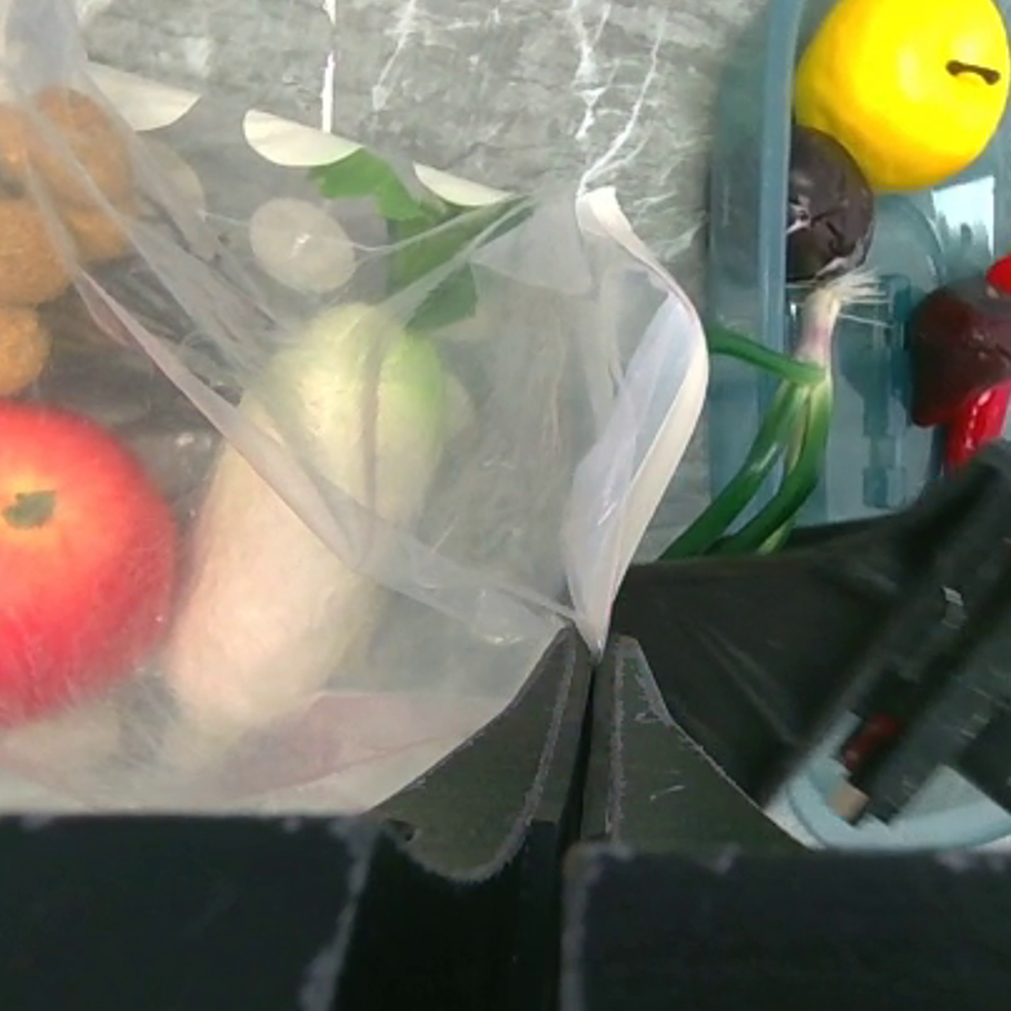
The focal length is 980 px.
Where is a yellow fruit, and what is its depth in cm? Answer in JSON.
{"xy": [904, 73], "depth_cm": 35.0}
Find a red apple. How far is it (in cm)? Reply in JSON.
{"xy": [8, 536], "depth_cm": 23.8}
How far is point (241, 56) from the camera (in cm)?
28.9
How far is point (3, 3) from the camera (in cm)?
25.6
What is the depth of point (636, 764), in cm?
9.3
